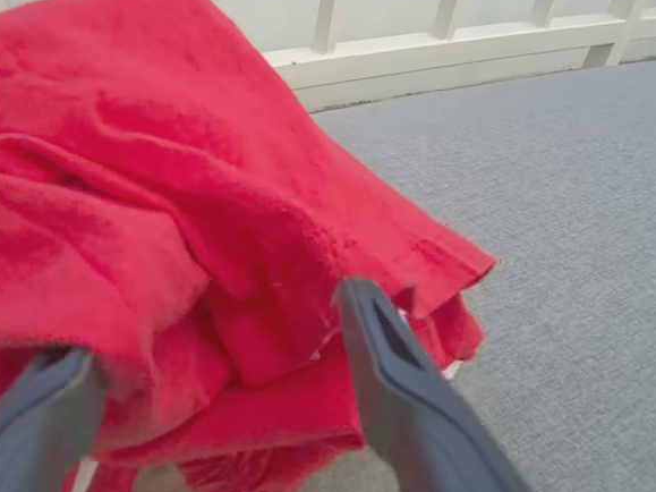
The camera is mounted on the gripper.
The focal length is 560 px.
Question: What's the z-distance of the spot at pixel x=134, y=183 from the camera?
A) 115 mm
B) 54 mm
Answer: A

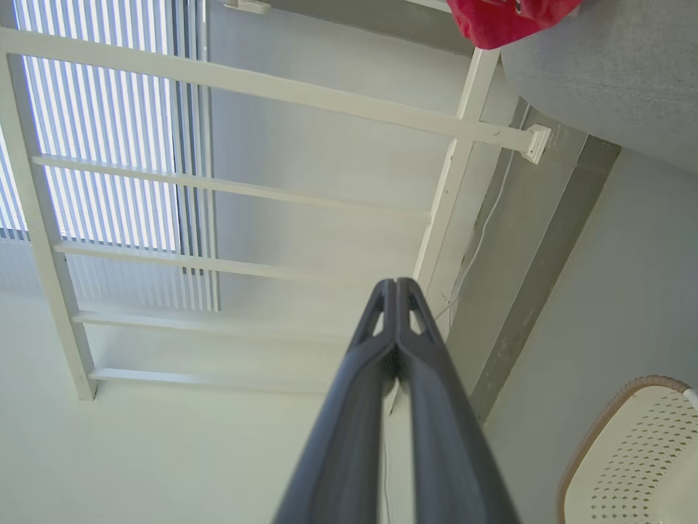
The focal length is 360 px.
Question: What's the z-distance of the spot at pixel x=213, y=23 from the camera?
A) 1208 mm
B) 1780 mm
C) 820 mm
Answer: C

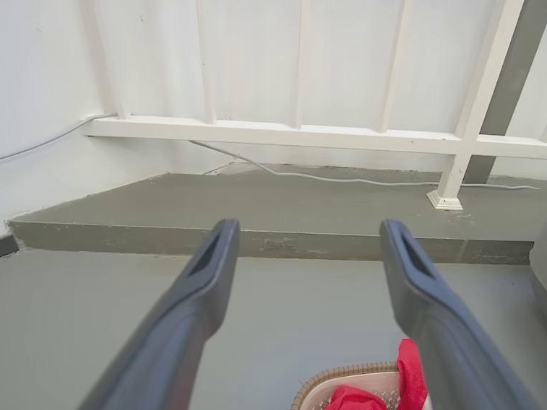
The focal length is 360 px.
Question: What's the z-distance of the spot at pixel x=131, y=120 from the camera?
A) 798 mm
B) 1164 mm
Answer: A

